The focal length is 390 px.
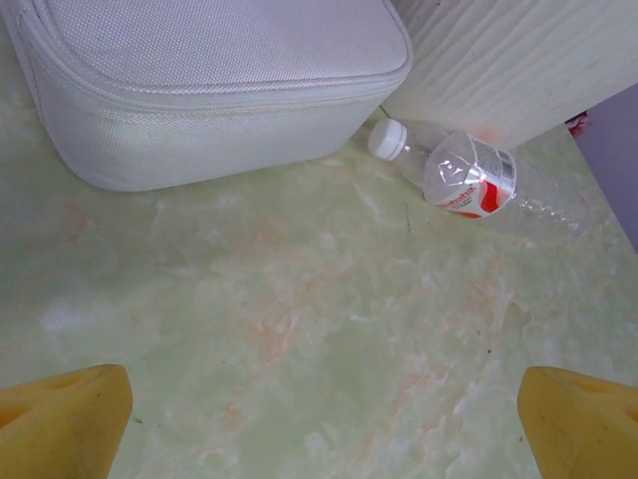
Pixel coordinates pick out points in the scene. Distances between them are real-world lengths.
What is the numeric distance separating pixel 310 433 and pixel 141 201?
18.0 cm

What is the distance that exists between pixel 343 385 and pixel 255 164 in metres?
0.16

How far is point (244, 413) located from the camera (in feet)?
0.76

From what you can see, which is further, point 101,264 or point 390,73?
point 390,73

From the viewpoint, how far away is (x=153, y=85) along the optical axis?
0.17m

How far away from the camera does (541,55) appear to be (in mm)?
270

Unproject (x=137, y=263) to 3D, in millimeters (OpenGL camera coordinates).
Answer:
(-108, -15, -232)

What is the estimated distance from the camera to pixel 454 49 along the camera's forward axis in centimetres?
29.7

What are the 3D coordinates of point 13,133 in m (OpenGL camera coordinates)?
(-0.178, 0.062, -0.226)

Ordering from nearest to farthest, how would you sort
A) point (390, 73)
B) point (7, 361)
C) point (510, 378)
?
point (7, 361) → point (390, 73) → point (510, 378)

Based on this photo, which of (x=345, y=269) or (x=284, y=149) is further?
(x=345, y=269)

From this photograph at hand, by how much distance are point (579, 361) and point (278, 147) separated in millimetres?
360

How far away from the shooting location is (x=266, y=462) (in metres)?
0.23

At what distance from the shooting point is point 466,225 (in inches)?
14.90

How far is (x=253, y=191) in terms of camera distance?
285mm

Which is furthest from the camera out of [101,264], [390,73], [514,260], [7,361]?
[514,260]

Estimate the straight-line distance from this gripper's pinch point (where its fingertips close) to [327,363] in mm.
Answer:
178

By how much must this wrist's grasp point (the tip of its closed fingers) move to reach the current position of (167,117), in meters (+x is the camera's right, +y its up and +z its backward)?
(-0.074, 0.088, -0.092)

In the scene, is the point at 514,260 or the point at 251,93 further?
the point at 514,260

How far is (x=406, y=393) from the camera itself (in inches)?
11.18

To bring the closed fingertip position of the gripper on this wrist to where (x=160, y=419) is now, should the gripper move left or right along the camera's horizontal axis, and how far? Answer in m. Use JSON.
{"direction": "left", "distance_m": 0.087}

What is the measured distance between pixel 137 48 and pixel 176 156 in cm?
6.0

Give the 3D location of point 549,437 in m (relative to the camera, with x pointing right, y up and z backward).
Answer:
(0.049, -0.042, -0.082)

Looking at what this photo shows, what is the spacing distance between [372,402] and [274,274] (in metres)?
0.11

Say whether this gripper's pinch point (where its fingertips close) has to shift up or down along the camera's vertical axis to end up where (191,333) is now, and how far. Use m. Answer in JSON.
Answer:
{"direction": "down", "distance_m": 0.026}

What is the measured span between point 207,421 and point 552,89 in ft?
1.08

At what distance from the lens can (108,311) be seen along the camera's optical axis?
217 mm
